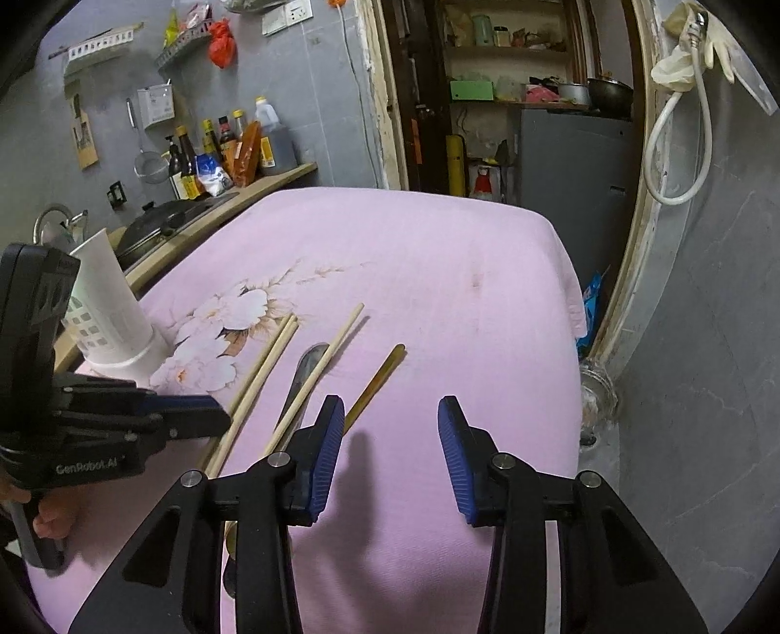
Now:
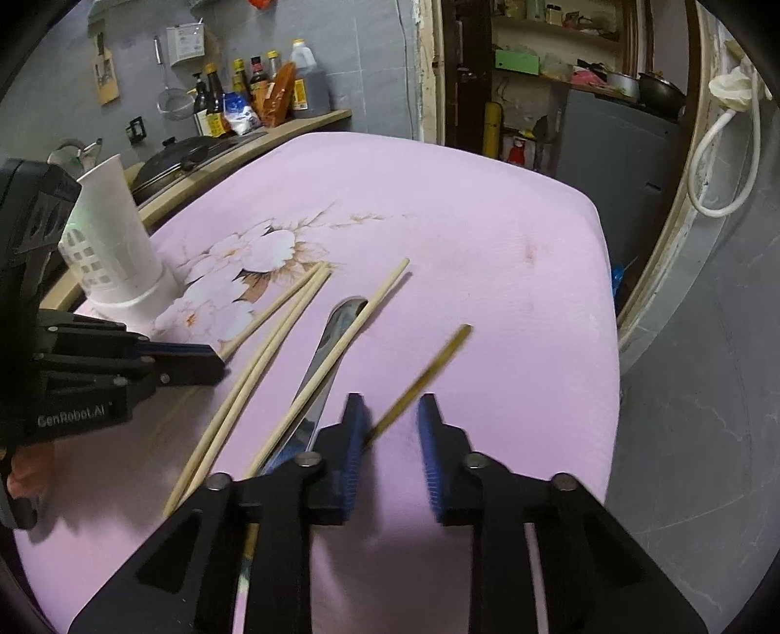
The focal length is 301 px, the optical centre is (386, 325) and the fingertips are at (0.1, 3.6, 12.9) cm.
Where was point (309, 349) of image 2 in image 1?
[283, 393]
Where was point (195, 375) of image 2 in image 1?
[202, 428]
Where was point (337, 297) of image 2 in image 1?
[305, 345]
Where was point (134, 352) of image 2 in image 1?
[143, 408]
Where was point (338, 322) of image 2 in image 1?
[307, 366]
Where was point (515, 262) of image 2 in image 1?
[463, 291]
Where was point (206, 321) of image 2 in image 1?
[196, 376]
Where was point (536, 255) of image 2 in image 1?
[482, 282]
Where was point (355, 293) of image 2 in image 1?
[320, 340]
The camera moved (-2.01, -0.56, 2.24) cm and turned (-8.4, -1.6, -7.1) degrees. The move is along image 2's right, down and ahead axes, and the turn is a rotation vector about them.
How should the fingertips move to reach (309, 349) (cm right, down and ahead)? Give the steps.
Same point in image 1: (283, 393)
Lens distortion: too large to triangulate
Depth ≈ 15.9 cm
Right of the camera = (x − centre x) × depth / focal length = (309 − 386) × 15.9 / 301 = -4.1 cm
Down from the camera = (y − centre y) × depth / focal length = (349 − 325) × 15.9 / 301 = 1.3 cm
From the fingertips = (right, down, depth) − fingertips = (-4.1, 1.3, 15.9) − (0.1, 3.6, 12.9) = (-4.2, -2.3, 3.0) cm
Between the fingers? no
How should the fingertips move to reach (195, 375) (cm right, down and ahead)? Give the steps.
Same point in image 1: (202, 428)
Lens distortion: too large to triangulate
Depth ≈ 13.8 cm
Right of the camera ≈ -10.4 cm
Down from the camera ≈ 2.7 cm
From the fingertips = (right, down, depth) − fingertips = (-10.4, 2.7, 13.8) − (0.1, 3.6, 12.9) = (-10.5, -0.9, 0.9) cm
Between the fingers? no
